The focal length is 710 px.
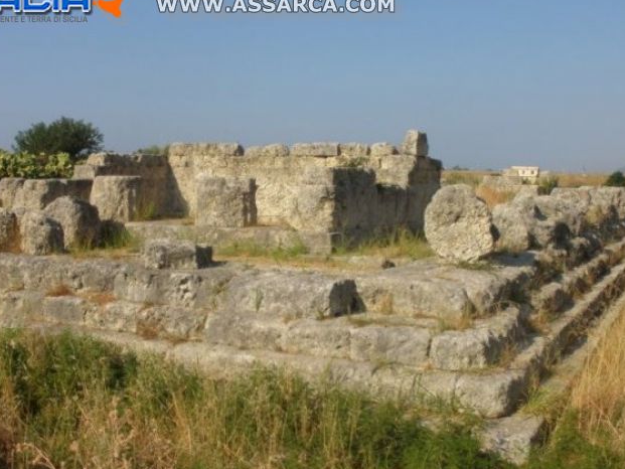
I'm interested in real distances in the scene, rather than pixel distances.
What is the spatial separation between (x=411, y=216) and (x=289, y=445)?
912 centimetres

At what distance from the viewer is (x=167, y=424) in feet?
16.3

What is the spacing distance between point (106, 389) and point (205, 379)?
73cm

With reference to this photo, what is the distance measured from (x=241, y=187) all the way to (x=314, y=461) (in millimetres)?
6846

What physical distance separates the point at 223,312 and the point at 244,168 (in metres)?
8.87

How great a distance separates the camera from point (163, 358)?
5.85 metres

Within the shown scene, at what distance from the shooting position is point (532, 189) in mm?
19819

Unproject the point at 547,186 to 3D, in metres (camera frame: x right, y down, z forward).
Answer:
(8.38, -1.71, 25.18)

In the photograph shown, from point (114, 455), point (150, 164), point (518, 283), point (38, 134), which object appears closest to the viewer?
point (114, 455)

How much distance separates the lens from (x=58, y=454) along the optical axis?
14.9ft

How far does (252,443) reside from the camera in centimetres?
452

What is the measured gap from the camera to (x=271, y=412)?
4.65 metres

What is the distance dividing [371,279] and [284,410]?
1864 millimetres

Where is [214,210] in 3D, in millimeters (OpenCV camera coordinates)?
(-1430, -347, 10575)

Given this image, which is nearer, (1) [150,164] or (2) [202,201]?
(2) [202,201]

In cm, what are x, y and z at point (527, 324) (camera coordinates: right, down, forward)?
(188, 79, 615)

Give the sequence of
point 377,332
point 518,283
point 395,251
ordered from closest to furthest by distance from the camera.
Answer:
point 377,332
point 518,283
point 395,251

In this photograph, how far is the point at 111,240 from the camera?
9.58 metres

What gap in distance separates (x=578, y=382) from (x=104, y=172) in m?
11.0

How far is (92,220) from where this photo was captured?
9.22m

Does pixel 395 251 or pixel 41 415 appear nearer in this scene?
pixel 41 415

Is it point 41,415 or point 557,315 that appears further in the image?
point 557,315

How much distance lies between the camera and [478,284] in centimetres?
598
